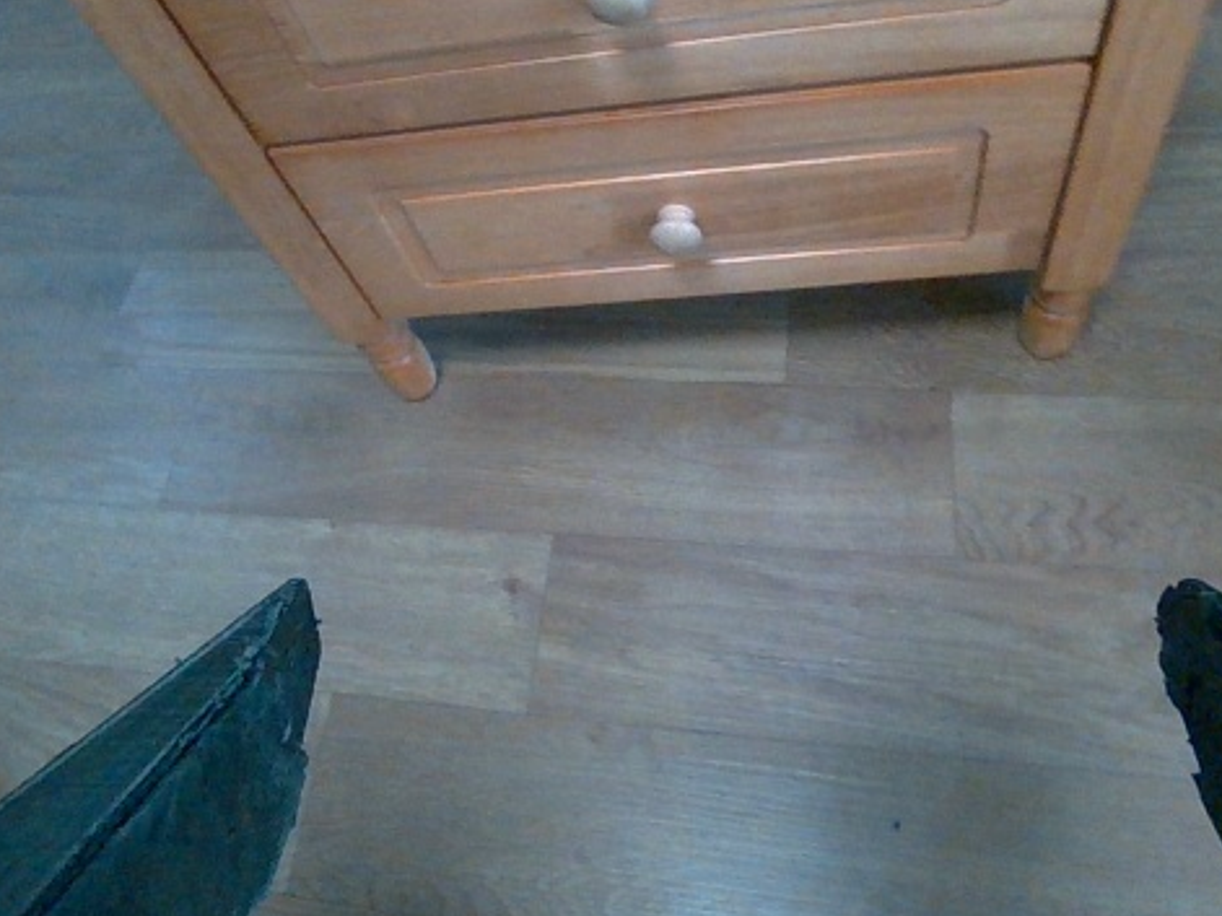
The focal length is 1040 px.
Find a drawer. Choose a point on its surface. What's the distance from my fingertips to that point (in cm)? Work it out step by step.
Where the fingertips would meet: at (716, 605), depth ~ 10.0 cm
Drawer: at (919, 177), depth ~ 48.1 cm
Ahead = object depth - fingertip depth = 48.1 - 10.0 = 38.1 cm
Right of the fingertips ~ 12.4 cm
Down from the fingertips ~ -11.4 cm
Total distance = sqrt(ahead**2 + right**2 + down**2) = sqrt(38.1**2 + 12.4**2 + (-11.4)**2) = 41.7 cm
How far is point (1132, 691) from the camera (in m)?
0.54
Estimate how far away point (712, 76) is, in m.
0.43
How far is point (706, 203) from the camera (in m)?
0.51
